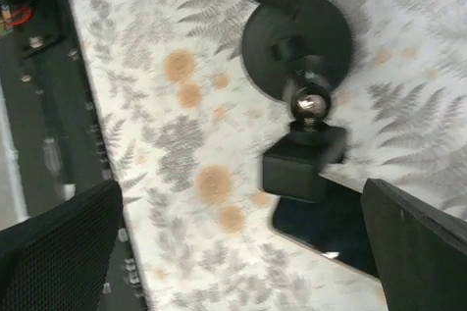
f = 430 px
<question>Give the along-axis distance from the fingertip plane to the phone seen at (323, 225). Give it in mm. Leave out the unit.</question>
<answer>116</answer>
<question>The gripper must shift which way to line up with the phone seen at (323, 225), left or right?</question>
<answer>right</answer>
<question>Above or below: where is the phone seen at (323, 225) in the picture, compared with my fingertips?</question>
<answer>below</answer>
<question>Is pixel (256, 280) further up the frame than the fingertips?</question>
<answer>no</answer>
